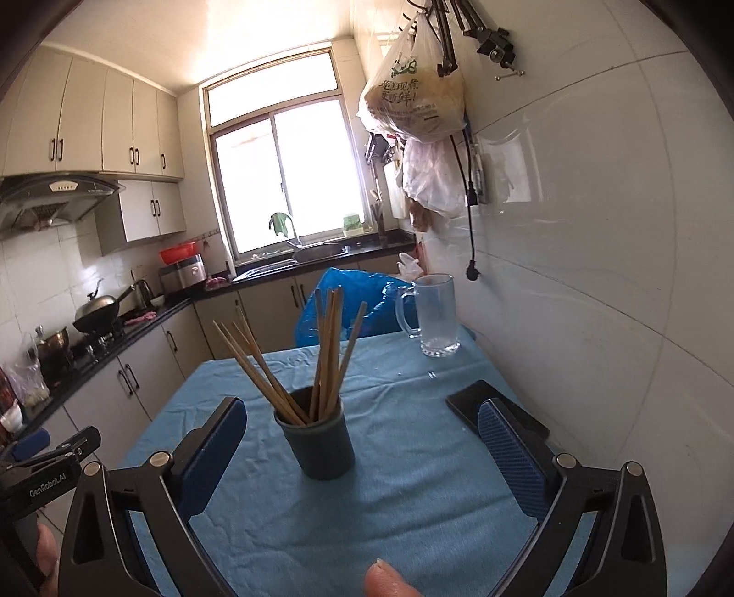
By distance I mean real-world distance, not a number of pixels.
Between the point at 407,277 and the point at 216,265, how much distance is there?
5.169 ft

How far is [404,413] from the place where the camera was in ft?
1.345

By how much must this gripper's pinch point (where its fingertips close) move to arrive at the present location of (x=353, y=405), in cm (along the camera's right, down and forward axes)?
(-1.6, 10.7, 32.0)

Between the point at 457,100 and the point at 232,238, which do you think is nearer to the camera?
the point at 457,100

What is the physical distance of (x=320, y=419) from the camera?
31.4 centimetres

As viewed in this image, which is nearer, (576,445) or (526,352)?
(576,445)

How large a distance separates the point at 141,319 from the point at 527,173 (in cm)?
175.3

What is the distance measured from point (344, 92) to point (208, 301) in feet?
5.981

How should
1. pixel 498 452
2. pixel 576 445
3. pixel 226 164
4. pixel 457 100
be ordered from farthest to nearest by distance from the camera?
pixel 226 164 > pixel 457 100 > pixel 576 445 > pixel 498 452

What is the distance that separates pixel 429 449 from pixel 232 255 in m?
2.213

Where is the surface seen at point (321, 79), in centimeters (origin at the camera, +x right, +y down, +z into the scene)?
(-32.6, -191.5, 164.4)

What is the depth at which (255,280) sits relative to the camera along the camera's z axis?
156.0cm

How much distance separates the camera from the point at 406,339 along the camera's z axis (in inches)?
25.25

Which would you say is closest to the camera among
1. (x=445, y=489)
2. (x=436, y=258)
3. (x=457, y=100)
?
(x=445, y=489)

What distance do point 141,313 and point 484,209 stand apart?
6.164ft

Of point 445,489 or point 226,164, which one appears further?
point 226,164

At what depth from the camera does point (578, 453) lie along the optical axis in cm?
34.3

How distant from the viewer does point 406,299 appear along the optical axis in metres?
0.822

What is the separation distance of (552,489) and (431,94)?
663 millimetres

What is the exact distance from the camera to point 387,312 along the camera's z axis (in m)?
0.744

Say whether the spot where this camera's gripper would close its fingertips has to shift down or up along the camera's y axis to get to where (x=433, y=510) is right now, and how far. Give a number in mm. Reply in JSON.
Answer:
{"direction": "down", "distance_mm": 170}

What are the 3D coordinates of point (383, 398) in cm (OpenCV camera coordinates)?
(3.5, 13.3, 45.3)

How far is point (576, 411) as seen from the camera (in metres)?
0.358

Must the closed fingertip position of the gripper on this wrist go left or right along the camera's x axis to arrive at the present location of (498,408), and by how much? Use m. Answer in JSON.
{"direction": "right", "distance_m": 0.050}

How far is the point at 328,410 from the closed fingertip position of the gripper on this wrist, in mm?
206

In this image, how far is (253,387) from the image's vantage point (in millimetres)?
558

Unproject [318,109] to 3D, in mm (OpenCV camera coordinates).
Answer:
(-342, -1630, 1738)
